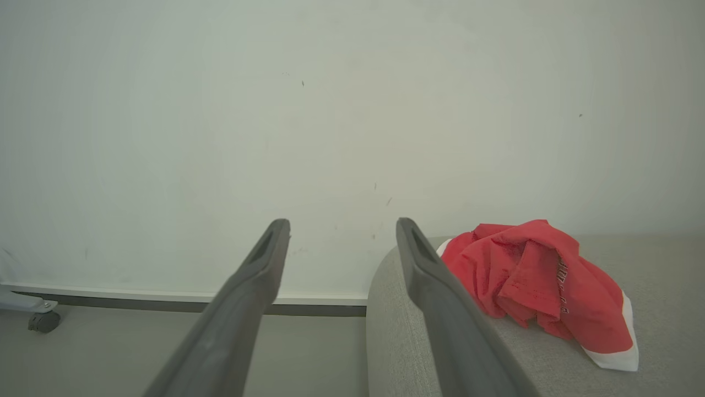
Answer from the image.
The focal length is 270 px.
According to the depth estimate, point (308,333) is 0.70 m from the camera.
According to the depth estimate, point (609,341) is 0.22 m from the camera.
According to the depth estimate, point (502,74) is 0.49 m from the camera.
